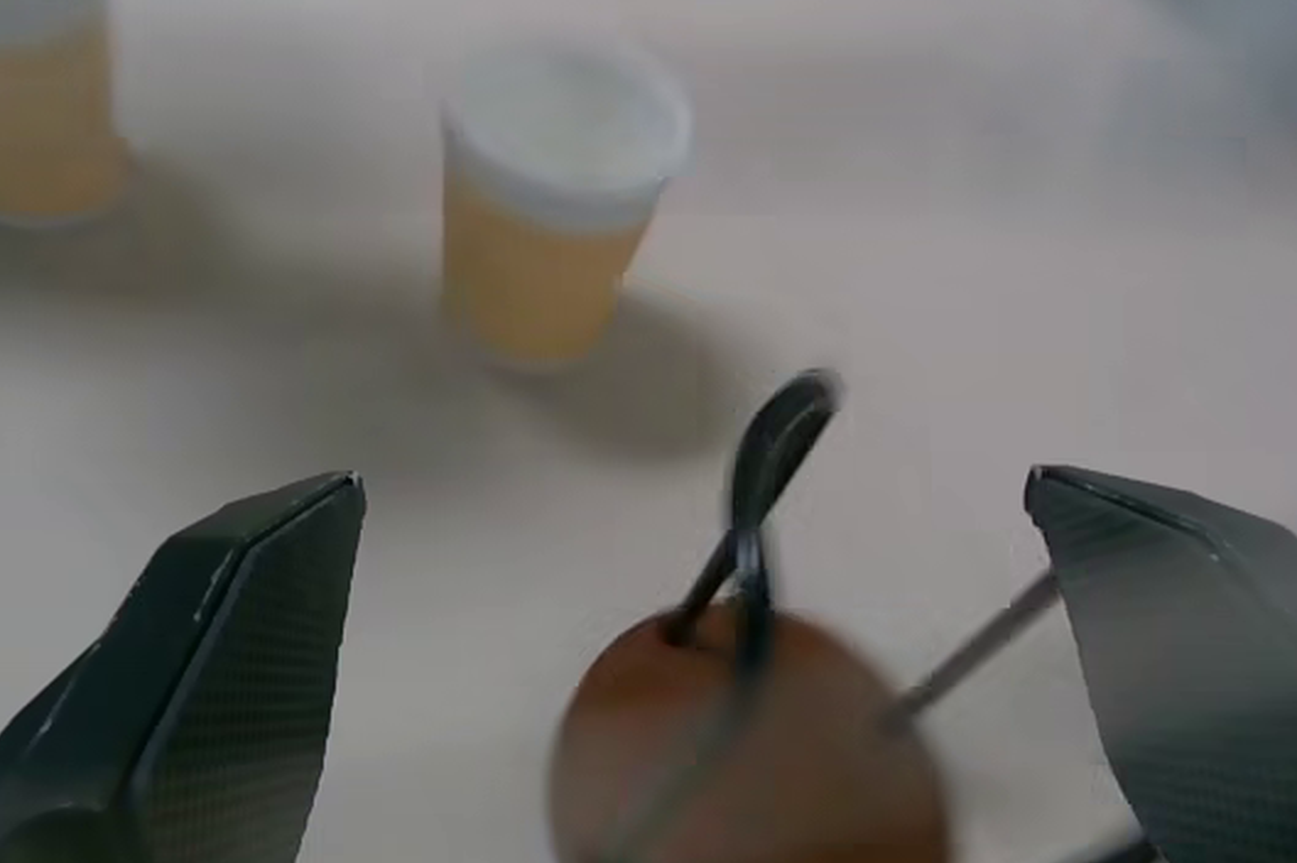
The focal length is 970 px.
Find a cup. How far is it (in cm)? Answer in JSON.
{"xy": [565, 136], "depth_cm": 26.6}
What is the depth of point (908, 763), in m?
0.255
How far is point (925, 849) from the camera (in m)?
0.241
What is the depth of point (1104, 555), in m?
0.088
